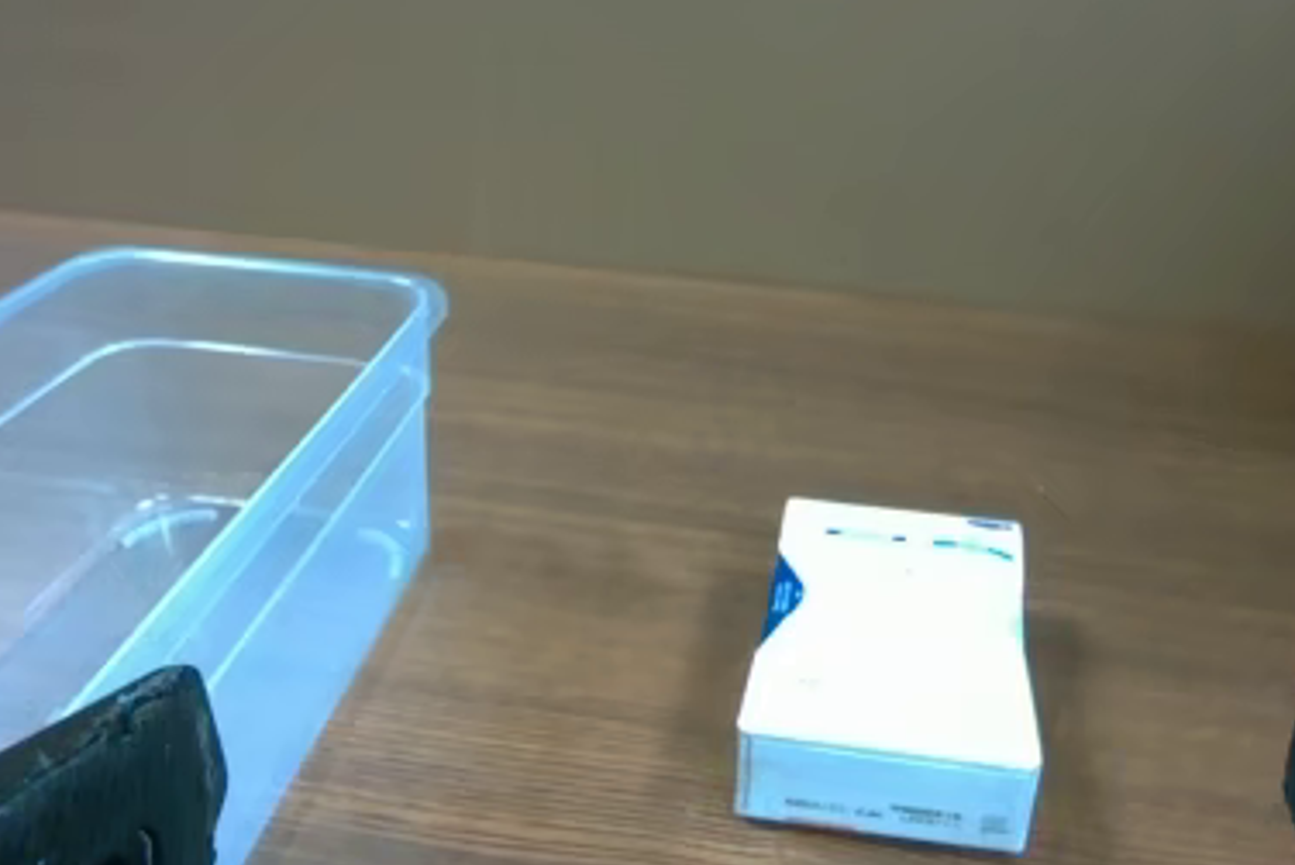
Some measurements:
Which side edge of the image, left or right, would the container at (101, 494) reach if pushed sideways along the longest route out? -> Right
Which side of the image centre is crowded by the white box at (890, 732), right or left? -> Right
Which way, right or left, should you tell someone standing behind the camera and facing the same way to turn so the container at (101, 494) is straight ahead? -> Left
